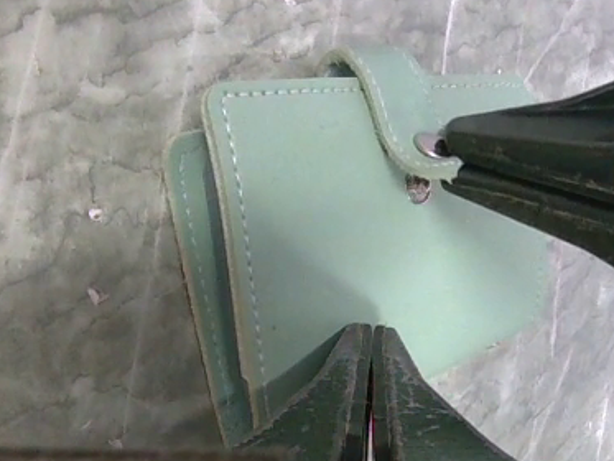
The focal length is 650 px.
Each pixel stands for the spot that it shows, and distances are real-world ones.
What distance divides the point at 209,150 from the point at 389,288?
2.11 inches

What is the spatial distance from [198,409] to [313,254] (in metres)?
0.041

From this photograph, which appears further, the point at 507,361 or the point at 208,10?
the point at 507,361

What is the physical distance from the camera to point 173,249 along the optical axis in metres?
0.134

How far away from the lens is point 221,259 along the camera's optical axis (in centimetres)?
13.8

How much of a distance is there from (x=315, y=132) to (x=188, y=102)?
26mm

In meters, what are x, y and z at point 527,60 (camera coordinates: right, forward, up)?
(0.071, 0.205, 0.055)

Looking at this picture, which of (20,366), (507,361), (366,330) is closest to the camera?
(20,366)

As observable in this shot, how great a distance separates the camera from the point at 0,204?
4.52 inches

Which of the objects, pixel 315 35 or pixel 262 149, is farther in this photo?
pixel 315 35

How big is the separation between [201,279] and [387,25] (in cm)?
8.1

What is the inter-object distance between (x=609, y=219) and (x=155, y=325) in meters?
0.091

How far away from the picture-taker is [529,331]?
0.214 meters

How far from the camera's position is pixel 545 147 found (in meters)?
0.124

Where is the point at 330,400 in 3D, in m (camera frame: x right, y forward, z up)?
(0.004, 0.098, -0.026)

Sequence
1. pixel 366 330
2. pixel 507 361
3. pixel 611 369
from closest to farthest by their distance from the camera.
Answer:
pixel 366 330
pixel 507 361
pixel 611 369

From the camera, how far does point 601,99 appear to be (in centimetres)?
13.7

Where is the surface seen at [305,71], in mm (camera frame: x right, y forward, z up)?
(0, 152, 36)

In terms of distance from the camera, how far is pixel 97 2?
0.403 ft

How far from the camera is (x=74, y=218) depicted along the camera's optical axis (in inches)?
4.81

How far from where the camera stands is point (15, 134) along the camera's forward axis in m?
0.116

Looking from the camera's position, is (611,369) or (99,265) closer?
(99,265)

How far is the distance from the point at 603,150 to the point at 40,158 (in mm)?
101
